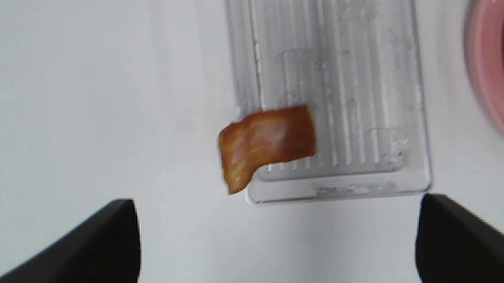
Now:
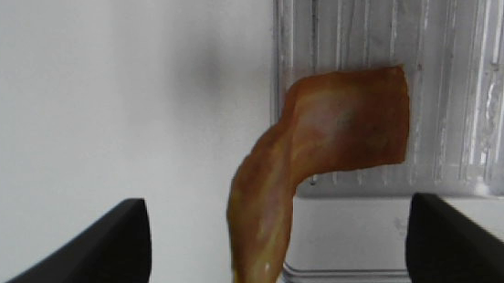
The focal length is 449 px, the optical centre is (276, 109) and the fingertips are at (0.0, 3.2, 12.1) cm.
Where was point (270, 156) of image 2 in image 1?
[236, 132]
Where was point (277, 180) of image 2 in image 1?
[240, 144]
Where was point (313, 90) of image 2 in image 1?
[262, 119]
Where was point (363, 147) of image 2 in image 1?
[292, 148]
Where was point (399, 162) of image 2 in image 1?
[312, 154]
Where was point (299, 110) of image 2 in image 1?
[254, 127]
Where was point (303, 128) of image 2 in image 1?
[258, 138]
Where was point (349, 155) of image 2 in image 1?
[286, 153]
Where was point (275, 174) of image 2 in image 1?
[239, 141]
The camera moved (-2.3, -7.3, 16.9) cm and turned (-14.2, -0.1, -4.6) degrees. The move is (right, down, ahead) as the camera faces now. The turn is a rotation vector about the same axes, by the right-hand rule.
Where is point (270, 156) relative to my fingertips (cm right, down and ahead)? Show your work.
Match in image 1: (236, 132)
Lens distortion: small
Corrected for the turn = (236, 132) rotated by (14.2, 0.1, 4.6) degrees = (239, 16)
Shift in y = 16 − 156 = -140 px
Pixels from centre = 16 − 109 = -93 px
Depth = (focal length × move down − pixels from centre × move ahead) / shift = (449 × (-7.3) − (-93) × 16.9) / (-140) = (-3277.7 − (-1571.7)) / (-140) = -1706 / (-140) = 12.2 cm
Right of the camera = (x − centre x) × depth / focal length = (270 − 276) × 12.2 / 449 = -0.2 cm
Down from the camera = (y − centre y) × depth / focal length = (156 − 109) × 12.2 / 449 = 1.3 cm
From the fingertips = (right, down, depth) − fingertips = (-0.2, 1.3, 12.2) − (0.0, 3.2, 12.1) = (-0.2, -1.9, 0.1) cm
Between the fingers? maybe
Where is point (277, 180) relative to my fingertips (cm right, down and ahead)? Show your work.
Match in image 1: (240, 144)
Lens distortion: small
Corrected for the turn = (240, 144) rotated by (14.2, 0.1, 4.6) degrees = (242, 29)
Shift in y = 29 − 180 = -151 px
Pixels from centre = 29 − 109 = -80 px
Depth = (focal length × move down − pixels from centre × move ahead) / shift = (449 × (-7.3) − (-80) × 16.9) / (-151) = (-3277.7 − (-1352)) / (-151) = -1925.7 / (-151) = 12.8 cm
Right of the camera = (x − centre x) × depth / focal length = (277 − 276) × 12.8 / 449 = 0.0 cm
Down from the camera = (y − centre y) × depth / focal length = (180 − 109) × 12.8 / 449 = 2.0 cm
From the fingertips = (right, down, depth) − fingertips = (0.0, 2.0, 12.8) − (0.0, 3.2, 12.1) = (0.0, -1.2, 0.7) cm
Between the fingers? maybe
